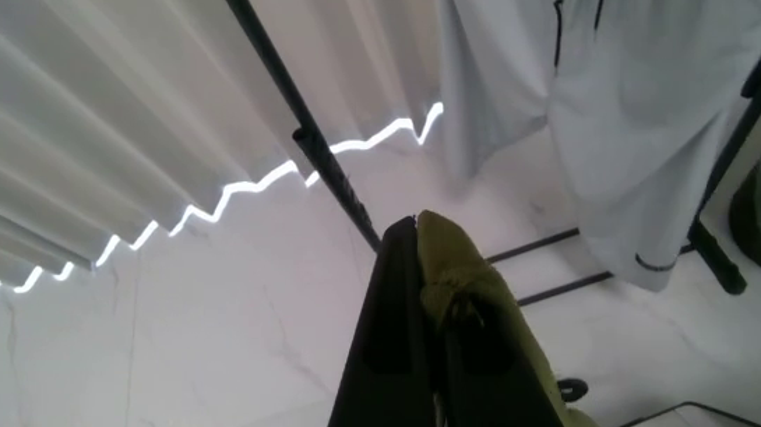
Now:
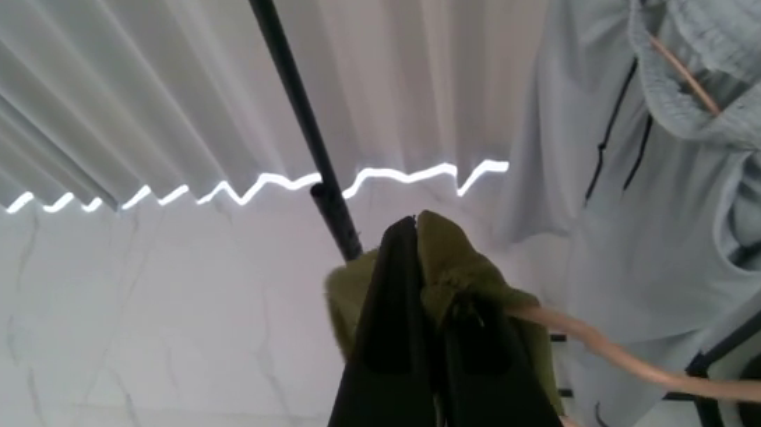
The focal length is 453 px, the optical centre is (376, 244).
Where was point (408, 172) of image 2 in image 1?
[365, 138]
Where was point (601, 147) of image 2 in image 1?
[556, 3]
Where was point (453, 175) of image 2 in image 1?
[409, 127]
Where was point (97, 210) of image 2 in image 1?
[70, 275]
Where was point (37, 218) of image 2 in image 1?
[10, 303]
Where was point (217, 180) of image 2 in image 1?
[183, 206]
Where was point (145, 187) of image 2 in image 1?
[114, 237]
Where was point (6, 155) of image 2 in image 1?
out of view
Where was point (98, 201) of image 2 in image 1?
[70, 266]
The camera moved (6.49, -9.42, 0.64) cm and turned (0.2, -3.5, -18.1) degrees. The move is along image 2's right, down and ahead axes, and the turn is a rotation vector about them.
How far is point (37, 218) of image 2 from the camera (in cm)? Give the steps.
In image 1: (10, 303)
Lens distortion: small
With the camera's turn undone = (10, 303) rotated by (-0.2, 3.5, 18.1) degrees = (53, 195)
Shift in y = 195 - 218 = -23 px
Pixels from centre = 195 - 244 = -49 px
Depth = (focal length × move down - pixels from centre × move ahead) / shift = (453 × (-9.42) - (-49) × 0.64) / (-23) = (-4267.26 - (-31.36)) / (-23) = -4235.9 / (-23) = 184.2 cm
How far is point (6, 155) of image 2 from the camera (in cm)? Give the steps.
In image 1: out of view, so can't triangulate
Depth ≈ 157.2 cm
